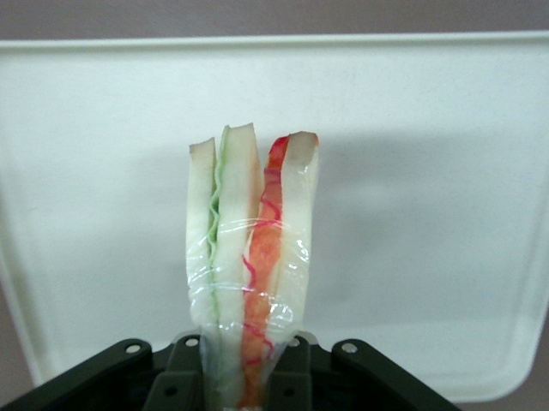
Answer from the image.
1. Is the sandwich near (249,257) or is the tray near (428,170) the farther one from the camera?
The tray.
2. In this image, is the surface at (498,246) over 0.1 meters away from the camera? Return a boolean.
True
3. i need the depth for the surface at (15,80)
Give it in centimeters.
Approx. 19.3 centimeters.
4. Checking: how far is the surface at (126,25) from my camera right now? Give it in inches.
Approx. 7.4 inches.
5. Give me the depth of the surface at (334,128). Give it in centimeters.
Approx. 20.8 centimeters.
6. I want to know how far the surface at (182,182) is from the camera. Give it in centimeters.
Approx. 21.6 centimeters.
